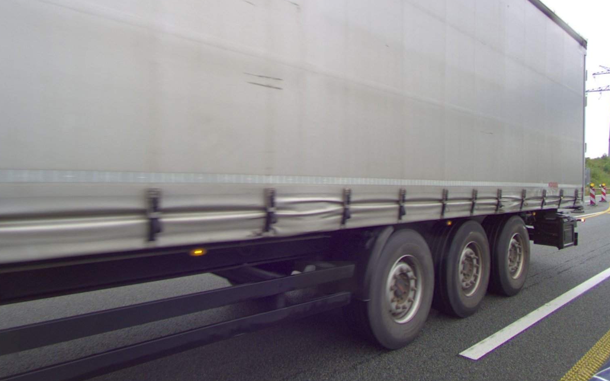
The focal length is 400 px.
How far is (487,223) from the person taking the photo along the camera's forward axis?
4.91 m

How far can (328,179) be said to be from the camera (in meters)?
2.69

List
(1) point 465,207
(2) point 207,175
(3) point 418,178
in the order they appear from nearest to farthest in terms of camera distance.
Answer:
(2) point 207,175, (3) point 418,178, (1) point 465,207

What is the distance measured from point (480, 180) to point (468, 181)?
30 centimetres

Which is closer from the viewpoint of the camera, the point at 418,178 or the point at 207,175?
the point at 207,175

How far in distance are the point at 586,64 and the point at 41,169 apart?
27.9 feet

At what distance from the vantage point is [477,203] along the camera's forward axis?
4437 millimetres

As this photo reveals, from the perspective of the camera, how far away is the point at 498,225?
515 centimetres

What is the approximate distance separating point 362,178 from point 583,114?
6.06 m

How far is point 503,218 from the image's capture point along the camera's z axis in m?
4.90

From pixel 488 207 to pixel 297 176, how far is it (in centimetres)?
299

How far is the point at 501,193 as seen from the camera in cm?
482

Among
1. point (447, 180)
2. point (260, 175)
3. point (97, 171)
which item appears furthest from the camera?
point (447, 180)

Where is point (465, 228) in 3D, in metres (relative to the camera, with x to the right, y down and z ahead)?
(1.71, 0.39, 4.37)

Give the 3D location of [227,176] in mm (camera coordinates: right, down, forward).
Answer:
(-426, -75, 2170)

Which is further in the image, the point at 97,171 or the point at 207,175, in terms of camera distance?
the point at 207,175

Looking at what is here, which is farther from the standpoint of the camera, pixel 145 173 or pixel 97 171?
pixel 145 173

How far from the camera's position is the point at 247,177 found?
2258 mm

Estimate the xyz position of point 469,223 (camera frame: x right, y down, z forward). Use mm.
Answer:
(1806, 342, 4520)

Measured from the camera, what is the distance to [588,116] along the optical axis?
7255mm

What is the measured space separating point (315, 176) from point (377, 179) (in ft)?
2.32

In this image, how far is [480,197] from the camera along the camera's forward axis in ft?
14.6

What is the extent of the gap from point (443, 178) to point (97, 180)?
3.08 m
